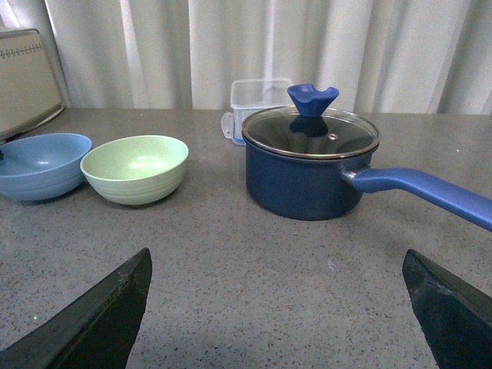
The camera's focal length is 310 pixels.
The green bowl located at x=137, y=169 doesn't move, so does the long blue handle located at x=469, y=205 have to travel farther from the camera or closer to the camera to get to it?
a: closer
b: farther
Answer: b
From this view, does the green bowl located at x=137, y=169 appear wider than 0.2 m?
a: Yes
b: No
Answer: b
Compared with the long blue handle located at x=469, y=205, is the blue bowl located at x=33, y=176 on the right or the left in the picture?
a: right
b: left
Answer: b
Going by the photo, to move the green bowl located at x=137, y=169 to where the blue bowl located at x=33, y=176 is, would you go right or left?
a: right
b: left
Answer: b
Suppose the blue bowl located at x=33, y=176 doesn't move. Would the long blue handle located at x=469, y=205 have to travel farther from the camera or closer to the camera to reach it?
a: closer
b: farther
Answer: b
